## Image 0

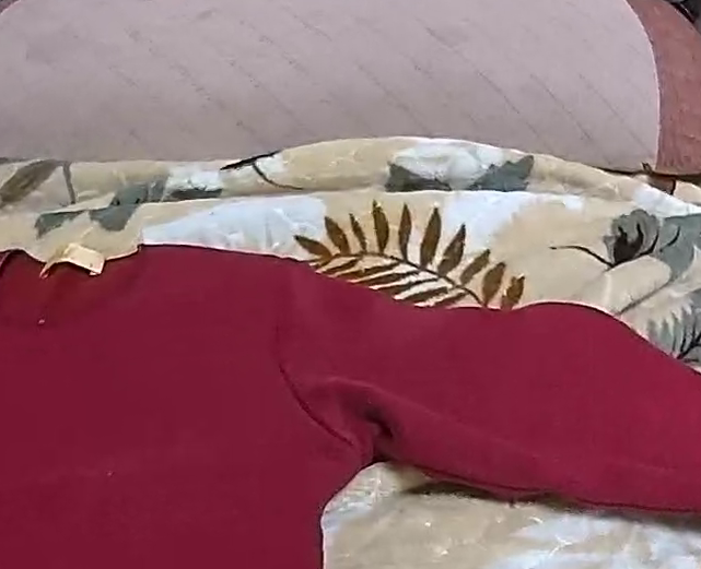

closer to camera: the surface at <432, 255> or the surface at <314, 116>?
the surface at <432, 255>
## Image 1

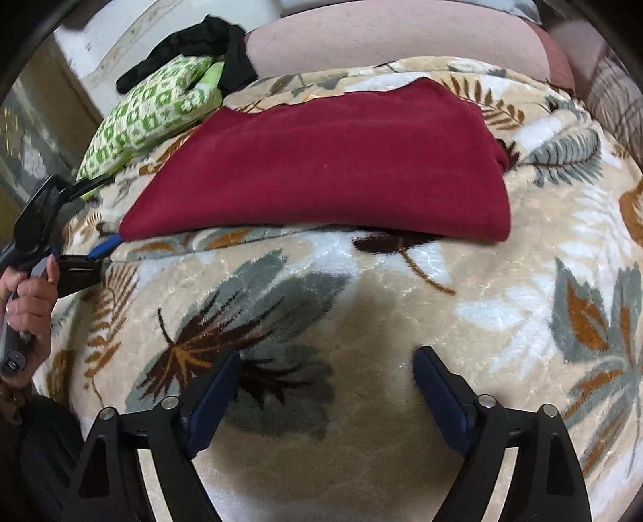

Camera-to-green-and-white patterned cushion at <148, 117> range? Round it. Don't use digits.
thirteen inches
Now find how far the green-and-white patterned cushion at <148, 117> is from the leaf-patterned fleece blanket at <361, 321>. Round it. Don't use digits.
twenty-two inches
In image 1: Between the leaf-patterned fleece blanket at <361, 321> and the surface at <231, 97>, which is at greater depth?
the surface at <231, 97>
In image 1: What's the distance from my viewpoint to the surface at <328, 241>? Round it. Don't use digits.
six inches
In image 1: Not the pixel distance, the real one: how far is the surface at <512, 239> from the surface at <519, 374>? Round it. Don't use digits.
three inches
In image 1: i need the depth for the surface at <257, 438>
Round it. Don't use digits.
four inches
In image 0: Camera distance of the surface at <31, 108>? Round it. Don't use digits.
twenty-two inches
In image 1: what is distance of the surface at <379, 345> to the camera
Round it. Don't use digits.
five inches
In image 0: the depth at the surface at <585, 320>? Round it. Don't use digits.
thirteen inches
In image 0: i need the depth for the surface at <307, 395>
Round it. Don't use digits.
twelve inches
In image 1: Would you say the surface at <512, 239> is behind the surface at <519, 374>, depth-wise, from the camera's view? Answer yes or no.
yes
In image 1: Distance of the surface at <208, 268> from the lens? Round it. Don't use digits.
seven inches
